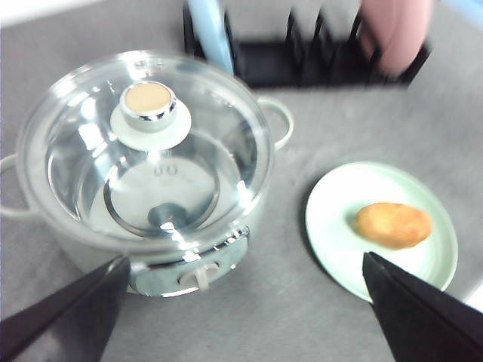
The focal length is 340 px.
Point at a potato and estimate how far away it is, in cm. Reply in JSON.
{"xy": [395, 225], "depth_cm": 42.8}
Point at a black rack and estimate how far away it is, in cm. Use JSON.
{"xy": [292, 62], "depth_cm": 63.7}
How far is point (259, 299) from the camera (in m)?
0.409
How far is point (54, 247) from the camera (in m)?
0.413
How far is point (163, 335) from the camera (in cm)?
37.6
